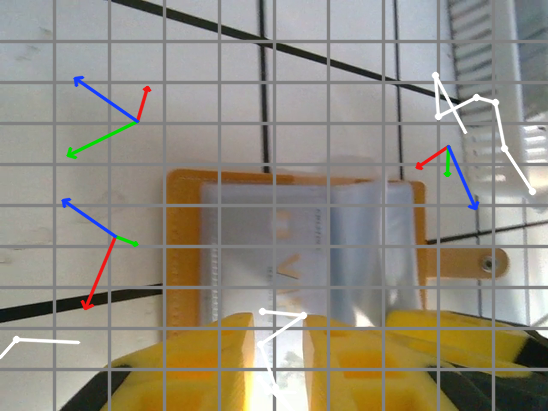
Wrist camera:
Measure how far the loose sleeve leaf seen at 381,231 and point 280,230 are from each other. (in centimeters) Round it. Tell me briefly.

Just about 7 cm.

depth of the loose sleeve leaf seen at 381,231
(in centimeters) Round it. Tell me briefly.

Roughly 18 cm.

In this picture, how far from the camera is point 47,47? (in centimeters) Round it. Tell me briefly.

Maybe 10 cm.

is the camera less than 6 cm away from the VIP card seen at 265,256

No.

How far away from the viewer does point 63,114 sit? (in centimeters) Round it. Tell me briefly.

That's 10 cm.

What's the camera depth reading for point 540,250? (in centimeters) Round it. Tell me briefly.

I'd estimate 35 cm.

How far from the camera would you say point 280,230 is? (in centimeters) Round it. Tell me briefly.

Roughly 14 cm.

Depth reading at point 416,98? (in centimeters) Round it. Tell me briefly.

Estimated at 22 cm.

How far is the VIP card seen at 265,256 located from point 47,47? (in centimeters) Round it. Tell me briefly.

Straight line: 10 cm.

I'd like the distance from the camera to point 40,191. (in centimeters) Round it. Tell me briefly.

Its depth is about 10 cm.

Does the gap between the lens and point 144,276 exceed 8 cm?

Yes.

